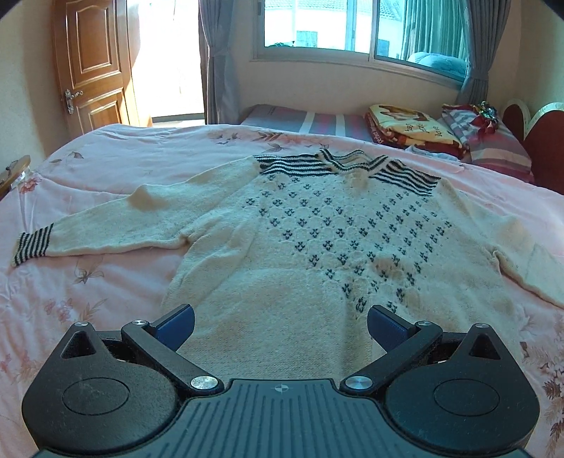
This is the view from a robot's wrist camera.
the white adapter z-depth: Not in frame
the sweater seen at (282,267) depth estimate: 27.1 centimeters
the pink floral bedspread seen at (105,162) camera range: 45.9 centimeters
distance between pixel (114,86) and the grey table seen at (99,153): Grey table not visible
estimated 3D distance, pixel (211,212) to pixel (294,252): 12.9 centimeters
deeper object, the door vs pixel (378,301): The door
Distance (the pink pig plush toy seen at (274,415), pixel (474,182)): Pink pig plush toy not found
